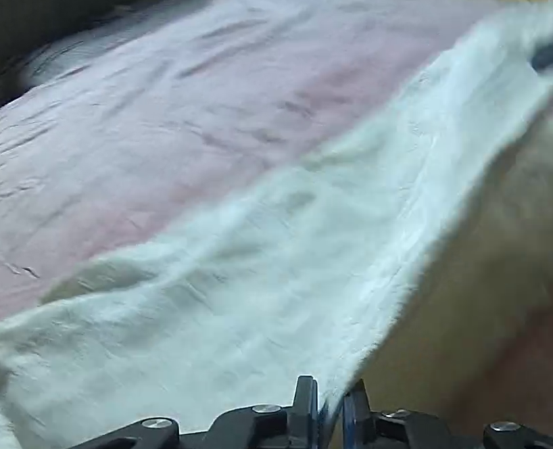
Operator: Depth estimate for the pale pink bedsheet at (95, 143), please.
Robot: 0.489 metres
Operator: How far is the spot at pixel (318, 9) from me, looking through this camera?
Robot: 0.700 metres
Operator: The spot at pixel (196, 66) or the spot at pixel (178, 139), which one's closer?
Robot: The spot at pixel (178, 139)
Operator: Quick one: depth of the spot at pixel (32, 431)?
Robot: 0.208 metres
